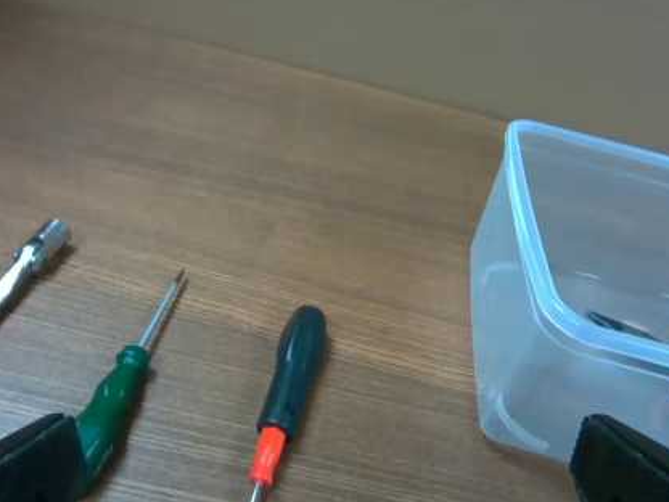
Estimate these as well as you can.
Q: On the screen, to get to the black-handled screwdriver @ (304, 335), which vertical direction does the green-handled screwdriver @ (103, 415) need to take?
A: up
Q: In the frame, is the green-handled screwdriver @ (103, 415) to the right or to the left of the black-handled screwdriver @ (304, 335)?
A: left
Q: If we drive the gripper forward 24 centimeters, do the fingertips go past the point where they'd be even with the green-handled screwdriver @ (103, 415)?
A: Yep.
